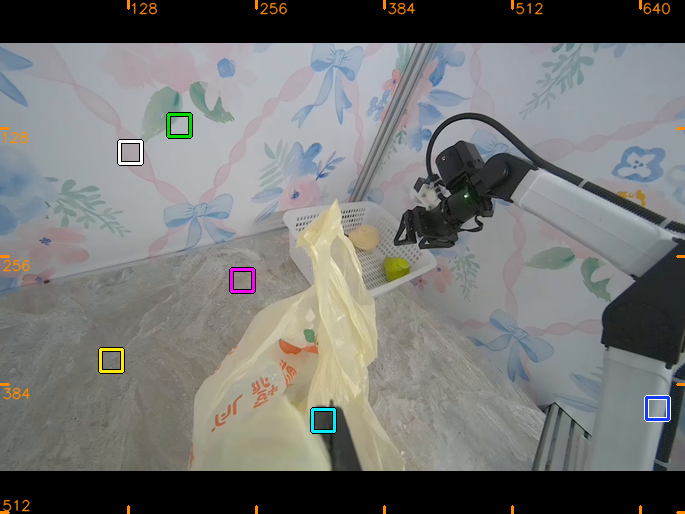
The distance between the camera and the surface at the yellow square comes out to 0.386m.
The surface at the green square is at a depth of 0.453m.
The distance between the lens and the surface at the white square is 0.426m.
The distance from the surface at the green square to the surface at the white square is 0.085m.
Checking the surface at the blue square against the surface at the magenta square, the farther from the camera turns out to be the surface at the magenta square.
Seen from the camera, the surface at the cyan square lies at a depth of 0.084m.
